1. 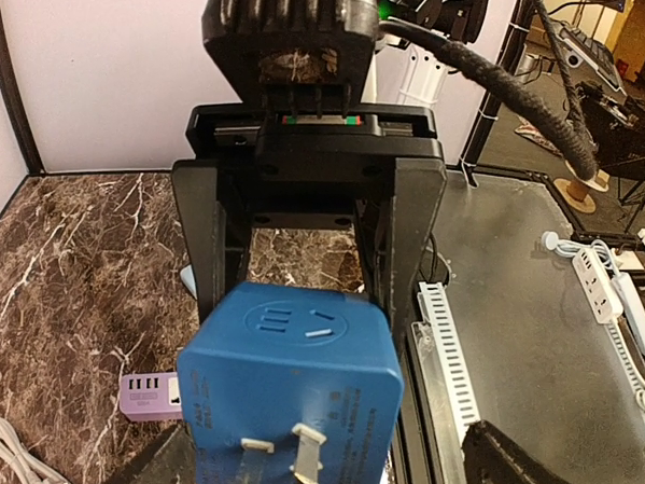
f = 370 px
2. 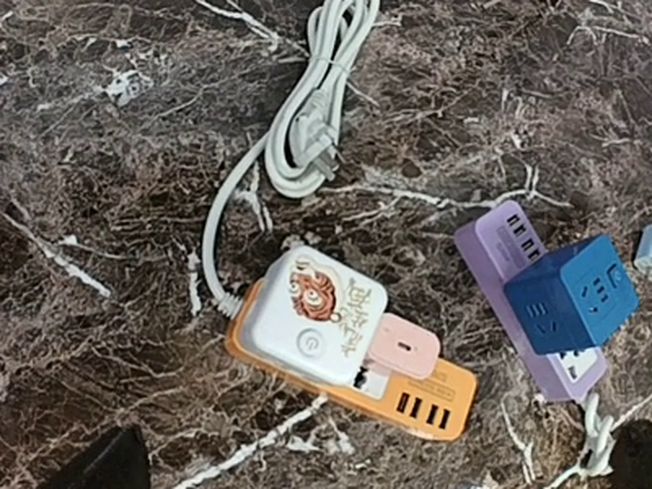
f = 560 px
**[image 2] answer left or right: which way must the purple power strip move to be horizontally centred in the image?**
Left.

